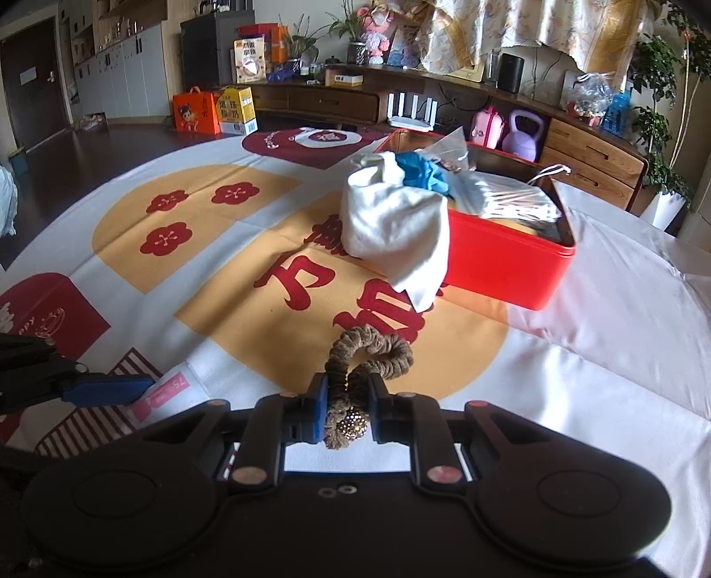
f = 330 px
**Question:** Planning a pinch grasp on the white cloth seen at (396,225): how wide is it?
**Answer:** 9.1 cm.

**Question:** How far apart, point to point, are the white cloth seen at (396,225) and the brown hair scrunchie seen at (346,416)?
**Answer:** 13.8 cm.

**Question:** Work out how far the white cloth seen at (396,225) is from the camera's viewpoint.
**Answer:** 22.1 cm.

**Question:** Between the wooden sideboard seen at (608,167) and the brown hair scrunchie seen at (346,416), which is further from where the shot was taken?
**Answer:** The wooden sideboard.

